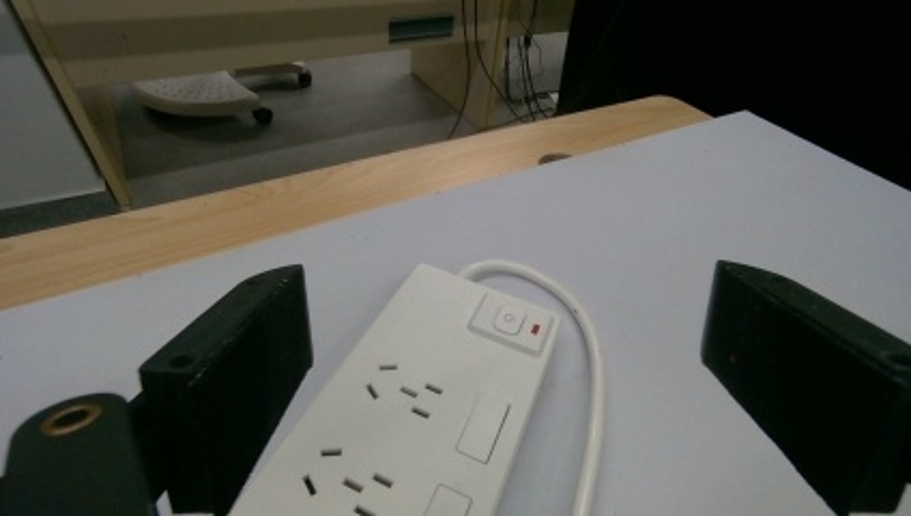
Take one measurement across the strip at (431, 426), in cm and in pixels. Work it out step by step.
Real size ≈ 8.5 cm
Opposite edges: (324, 388), (514, 456)
Size in the image = √((514 − 324)² + (456 − 388)²) = 202 px
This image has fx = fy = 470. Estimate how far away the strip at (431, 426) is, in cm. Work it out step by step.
Distance from the camera = focal length × real size / size in the image = 470 × 8.5 / 202 = 19.8 cm
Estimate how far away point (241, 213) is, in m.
0.353
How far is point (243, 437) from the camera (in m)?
0.073
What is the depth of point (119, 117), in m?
1.613
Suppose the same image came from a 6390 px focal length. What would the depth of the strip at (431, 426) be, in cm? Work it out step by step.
Distance from the camera = focal length × real size / size in the image = 6390 × 8.5 / 202 = 268.9 cm
